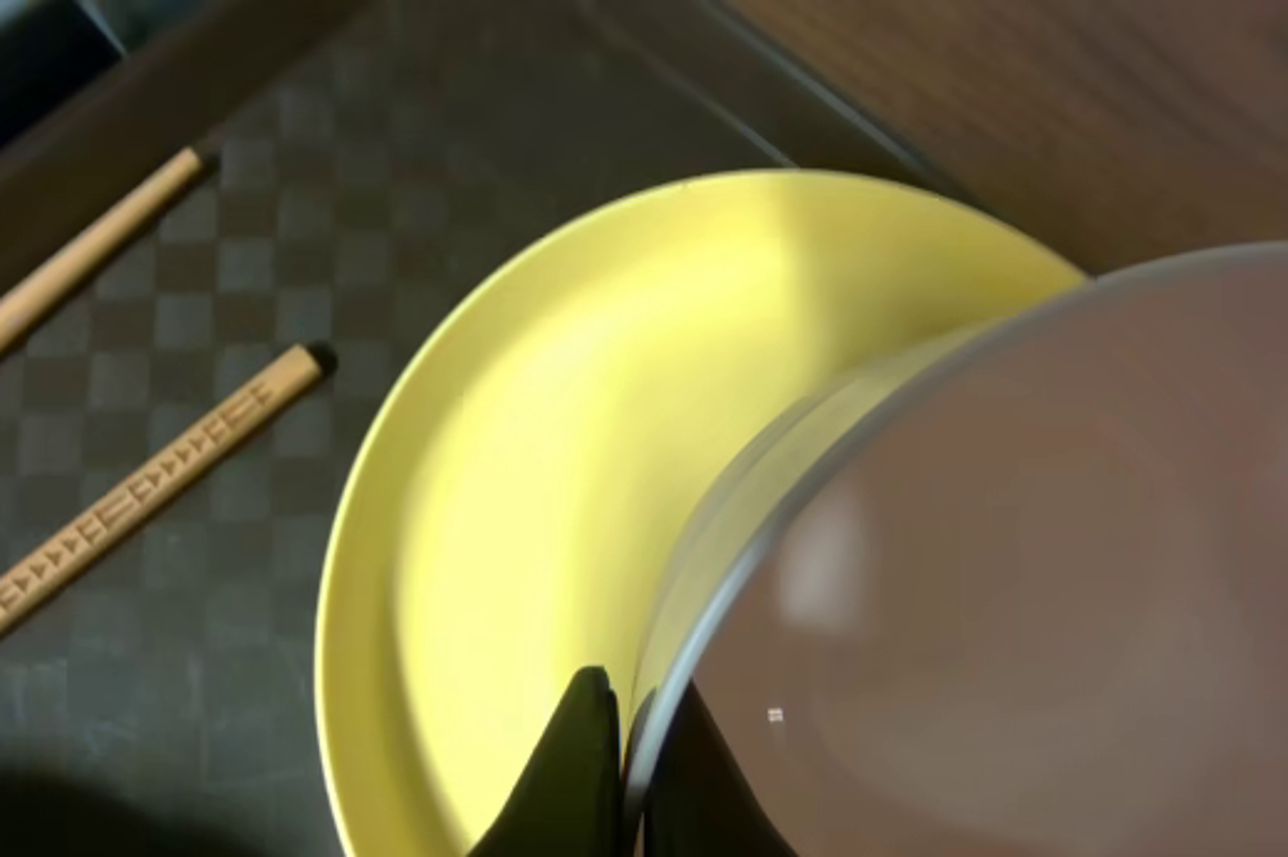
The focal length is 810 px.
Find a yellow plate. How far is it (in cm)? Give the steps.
Pixel: (536, 471)
Endpoints: (317, 730), (882, 181)
Size in the image = √((882 - 317)² + (730 - 181)²) = 788 px
Physical size ≈ 15.4 cm
Distance from the camera = focal length × physical size / size in the image = 810 × 15.4 / 788 = 15.8 cm
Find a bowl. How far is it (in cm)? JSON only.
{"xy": [1068, 570], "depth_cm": 12.5}
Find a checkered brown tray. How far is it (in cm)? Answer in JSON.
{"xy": [365, 149], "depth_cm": 18.6}
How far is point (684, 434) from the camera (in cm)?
16.9
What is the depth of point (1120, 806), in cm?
12.9
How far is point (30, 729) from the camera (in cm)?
15.0
